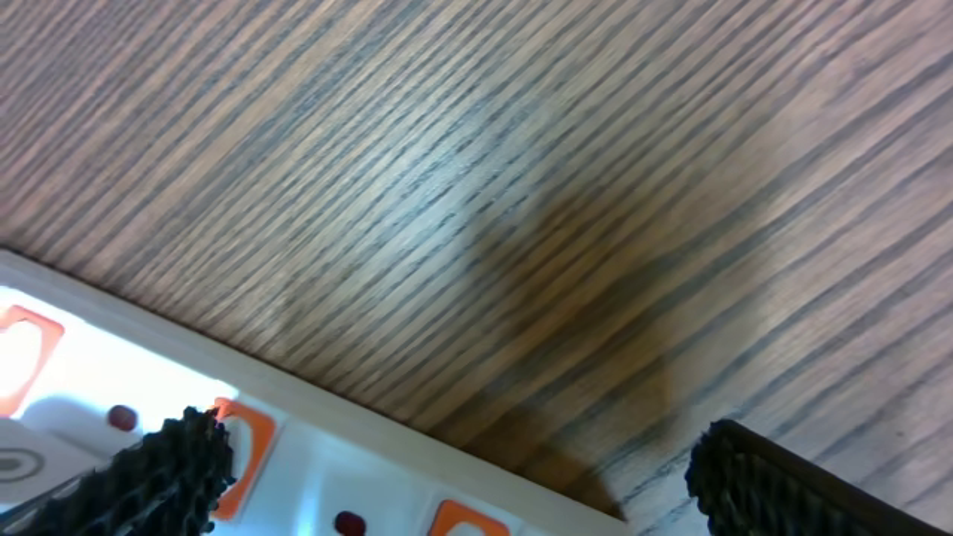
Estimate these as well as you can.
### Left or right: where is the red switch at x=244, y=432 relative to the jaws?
left

